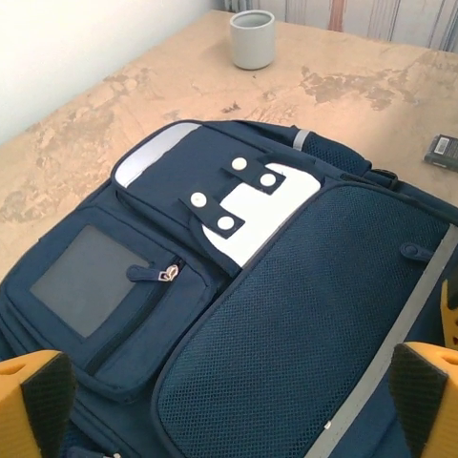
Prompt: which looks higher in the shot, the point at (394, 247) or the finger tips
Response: the point at (394, 247)

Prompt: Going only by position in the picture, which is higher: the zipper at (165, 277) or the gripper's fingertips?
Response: the zipper at (165, 277)

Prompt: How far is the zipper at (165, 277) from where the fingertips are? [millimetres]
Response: 218

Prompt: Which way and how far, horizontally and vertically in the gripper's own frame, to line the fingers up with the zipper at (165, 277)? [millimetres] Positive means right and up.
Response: [-50, -100]

